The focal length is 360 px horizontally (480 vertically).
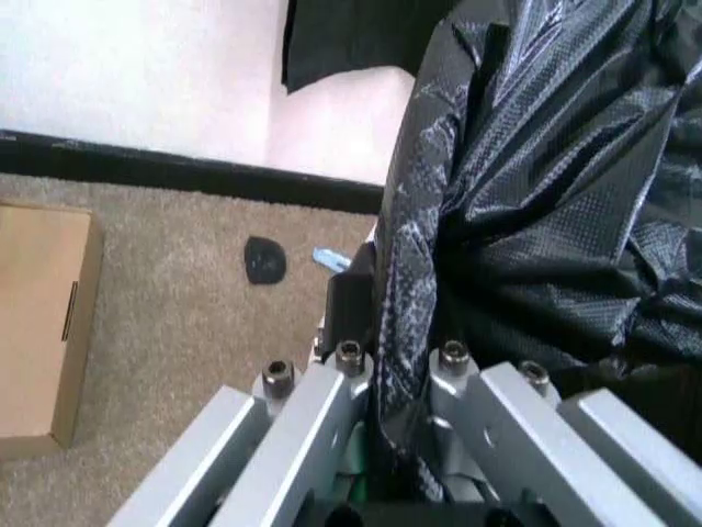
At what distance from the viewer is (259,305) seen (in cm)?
48.8

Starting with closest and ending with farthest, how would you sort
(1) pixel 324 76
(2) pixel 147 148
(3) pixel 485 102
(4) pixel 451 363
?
(4) pixel 451 363 < (3) pixel 485 102 < (1) pixel 324 76 < (2) pixel 147 148

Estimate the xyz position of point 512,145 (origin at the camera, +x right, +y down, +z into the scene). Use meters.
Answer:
(0.056, -0.030, 0.121)

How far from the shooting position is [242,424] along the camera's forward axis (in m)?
0.078

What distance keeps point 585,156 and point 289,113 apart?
0.399m

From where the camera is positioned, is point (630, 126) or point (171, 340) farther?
point (171, 340)

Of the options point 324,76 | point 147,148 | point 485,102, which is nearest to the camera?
point 485,102

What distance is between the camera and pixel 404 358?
93mm

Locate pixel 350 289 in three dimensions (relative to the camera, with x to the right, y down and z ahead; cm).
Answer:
(0.0, 0.6, 11.8)

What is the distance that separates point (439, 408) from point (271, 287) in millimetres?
435

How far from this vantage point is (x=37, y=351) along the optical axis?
1.081 feet

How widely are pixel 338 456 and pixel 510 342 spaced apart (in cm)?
8.1

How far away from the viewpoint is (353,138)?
51.5 cm

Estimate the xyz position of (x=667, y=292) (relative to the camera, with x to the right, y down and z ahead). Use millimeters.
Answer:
(113, 7, 124)

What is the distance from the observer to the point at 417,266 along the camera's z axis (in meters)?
0.095

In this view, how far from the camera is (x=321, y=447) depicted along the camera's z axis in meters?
0.075

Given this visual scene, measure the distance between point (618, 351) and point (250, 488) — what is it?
13.2 centimetres

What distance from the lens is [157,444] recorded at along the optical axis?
0.379m

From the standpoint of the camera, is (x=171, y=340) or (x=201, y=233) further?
(x=201, y=233)

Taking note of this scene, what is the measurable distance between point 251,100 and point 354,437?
417 millimetres

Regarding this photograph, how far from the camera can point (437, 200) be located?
0.098 m

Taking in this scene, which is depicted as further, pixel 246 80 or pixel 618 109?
pixel 246 80

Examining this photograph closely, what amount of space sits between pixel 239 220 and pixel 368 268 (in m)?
0.441
